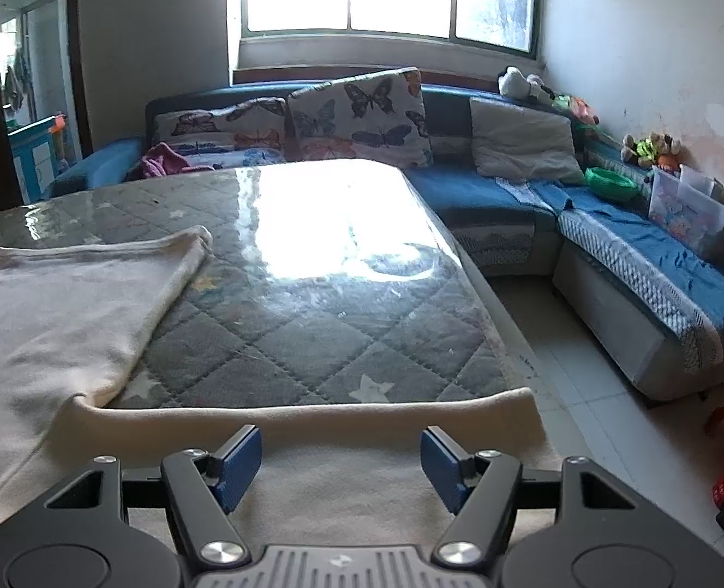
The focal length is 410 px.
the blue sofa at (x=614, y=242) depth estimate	121.8 centimeters
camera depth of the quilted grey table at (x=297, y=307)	27.1 centimeters
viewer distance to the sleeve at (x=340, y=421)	17.7 centimeters
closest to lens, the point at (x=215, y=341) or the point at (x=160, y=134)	the point at (x=215, y=341)
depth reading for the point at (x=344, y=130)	170.0 centimeters
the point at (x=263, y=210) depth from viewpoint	41.7 centimeters
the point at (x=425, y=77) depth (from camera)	215.7 centimeters
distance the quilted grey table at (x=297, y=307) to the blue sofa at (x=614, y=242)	133.8 centimeters
